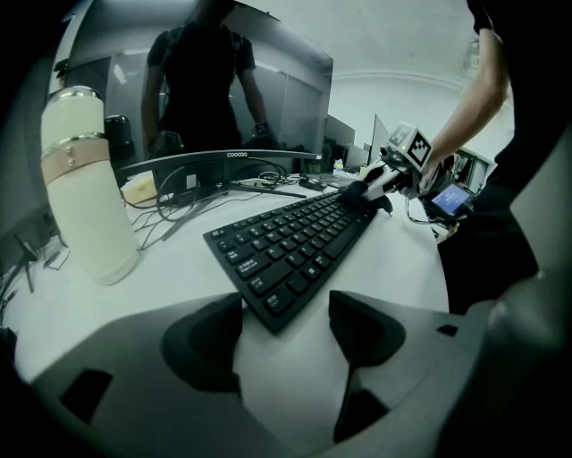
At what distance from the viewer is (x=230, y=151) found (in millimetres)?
237

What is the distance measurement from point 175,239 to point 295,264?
181 mm

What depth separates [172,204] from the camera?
0.852ft

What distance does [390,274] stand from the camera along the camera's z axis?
0.142 m

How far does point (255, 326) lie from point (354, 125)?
3.568 meters

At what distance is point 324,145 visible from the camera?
676mm

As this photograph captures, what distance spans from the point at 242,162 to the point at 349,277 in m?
0.479

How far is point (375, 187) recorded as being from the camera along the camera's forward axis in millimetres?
246

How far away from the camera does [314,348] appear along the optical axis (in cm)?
7.7

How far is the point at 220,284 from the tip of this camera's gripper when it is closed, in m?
0.074

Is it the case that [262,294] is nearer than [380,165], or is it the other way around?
[262,294]

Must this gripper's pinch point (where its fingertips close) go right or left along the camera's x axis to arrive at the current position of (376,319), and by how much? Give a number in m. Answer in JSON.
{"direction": "right", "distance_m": 0.031}

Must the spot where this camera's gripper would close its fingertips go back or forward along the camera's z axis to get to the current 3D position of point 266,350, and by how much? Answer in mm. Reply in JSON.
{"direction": "back", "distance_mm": 35}

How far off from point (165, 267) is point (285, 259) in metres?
0.143

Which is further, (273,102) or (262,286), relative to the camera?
(273,102)

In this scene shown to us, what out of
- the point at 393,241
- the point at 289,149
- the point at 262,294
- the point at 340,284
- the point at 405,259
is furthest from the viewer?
the point at 289,149

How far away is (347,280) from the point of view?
0.441 ft

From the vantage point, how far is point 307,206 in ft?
0.810

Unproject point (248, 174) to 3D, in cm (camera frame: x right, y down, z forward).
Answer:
(-14.4, -20.2, 48.3)

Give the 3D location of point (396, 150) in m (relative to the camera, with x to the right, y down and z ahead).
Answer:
(0.227, -0.160, 0.210)

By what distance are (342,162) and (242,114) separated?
931mm

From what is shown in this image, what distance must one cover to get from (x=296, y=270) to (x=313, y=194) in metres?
0.315

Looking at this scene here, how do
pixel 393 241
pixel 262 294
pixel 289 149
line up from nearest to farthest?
1. pixel 262 294
2. pixel 393 241
3. pixel 289 149

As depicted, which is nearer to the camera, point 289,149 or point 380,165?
point 380,165

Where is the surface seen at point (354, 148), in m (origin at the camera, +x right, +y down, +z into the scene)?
(0.565, -0.660, 0.961)

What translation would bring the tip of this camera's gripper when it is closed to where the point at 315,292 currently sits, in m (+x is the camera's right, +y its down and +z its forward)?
(0.017, 0.005, 0.002)

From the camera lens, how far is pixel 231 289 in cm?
11.8
